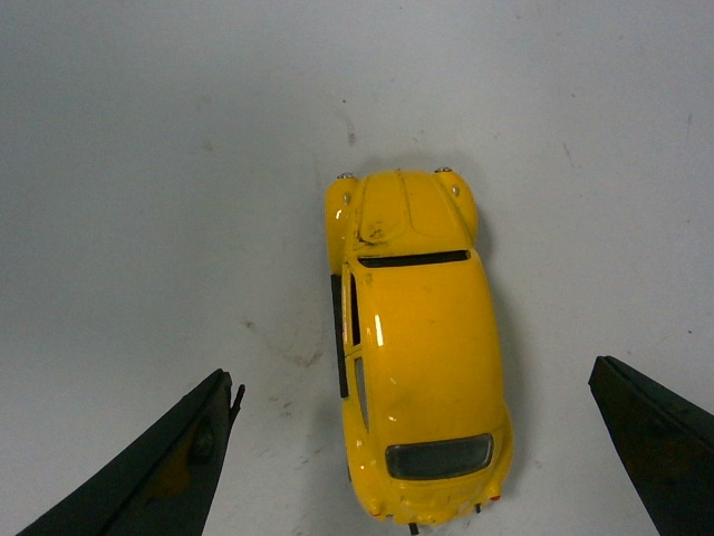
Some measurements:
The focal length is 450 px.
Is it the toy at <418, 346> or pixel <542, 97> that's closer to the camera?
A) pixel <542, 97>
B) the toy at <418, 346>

B

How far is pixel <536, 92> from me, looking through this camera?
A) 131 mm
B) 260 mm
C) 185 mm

C

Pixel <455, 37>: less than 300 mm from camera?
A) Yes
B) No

A

